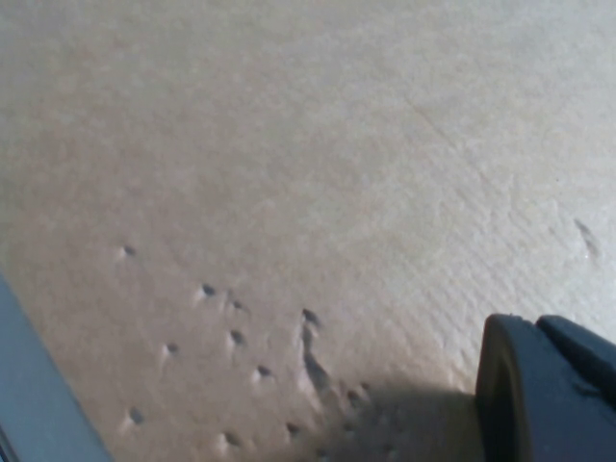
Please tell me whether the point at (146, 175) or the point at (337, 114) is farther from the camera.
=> the point at (337, 114)
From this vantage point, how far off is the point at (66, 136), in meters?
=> about 0.115 m
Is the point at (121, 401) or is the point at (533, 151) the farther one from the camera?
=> the point at (533, 151)
